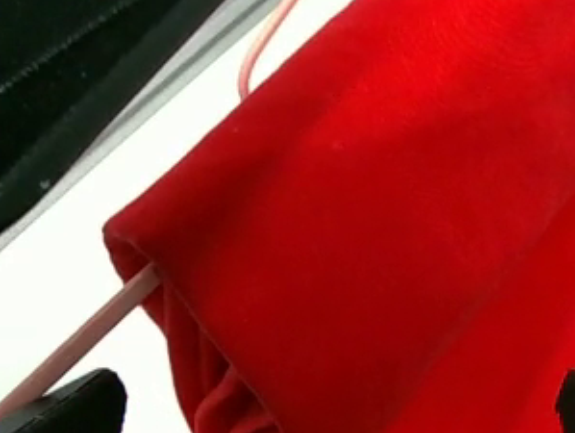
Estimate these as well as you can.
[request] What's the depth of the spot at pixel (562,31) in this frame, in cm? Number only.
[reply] 19.3
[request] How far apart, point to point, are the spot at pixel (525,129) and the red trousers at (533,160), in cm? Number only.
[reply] 0.8
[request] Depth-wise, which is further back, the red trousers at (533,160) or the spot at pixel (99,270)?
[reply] spot at pixel (99,270)
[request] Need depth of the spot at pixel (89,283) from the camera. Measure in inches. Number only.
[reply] 25.1
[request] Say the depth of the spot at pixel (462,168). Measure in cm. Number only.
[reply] 17.7
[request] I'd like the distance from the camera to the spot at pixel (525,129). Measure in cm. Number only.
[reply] 18.7
